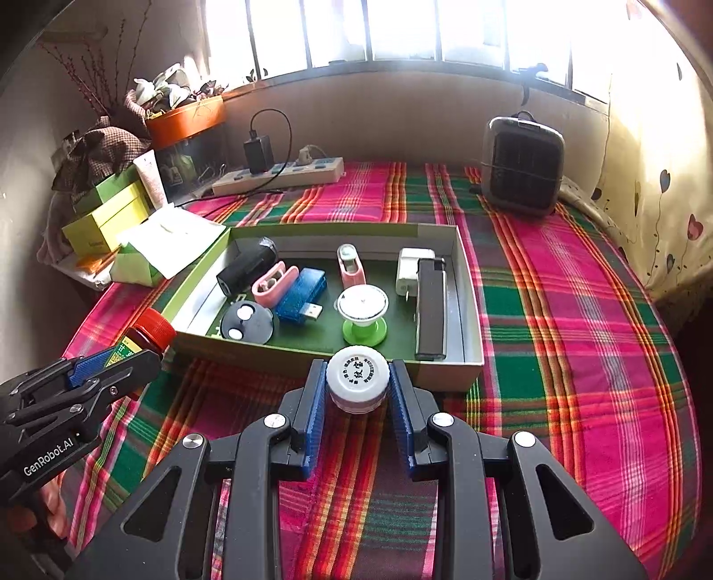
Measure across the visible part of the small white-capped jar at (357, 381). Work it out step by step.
Physical size ≈ 3.0 cm
Edges: (357, 345), (357, 413)
Size in the image = 413 - 345 = 68 px
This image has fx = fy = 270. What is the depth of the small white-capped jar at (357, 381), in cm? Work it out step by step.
Depth = focal length · physical size / size in the image = 270 · 3.0 / 68 = 11.9 cm
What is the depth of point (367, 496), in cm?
12.5
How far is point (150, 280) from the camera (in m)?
0.271
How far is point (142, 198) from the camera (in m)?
0.451
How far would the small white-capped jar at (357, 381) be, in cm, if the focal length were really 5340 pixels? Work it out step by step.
Depth = focal length · physical size / size in the image = 5340 · 3.0 / 68 = 235.6 cm
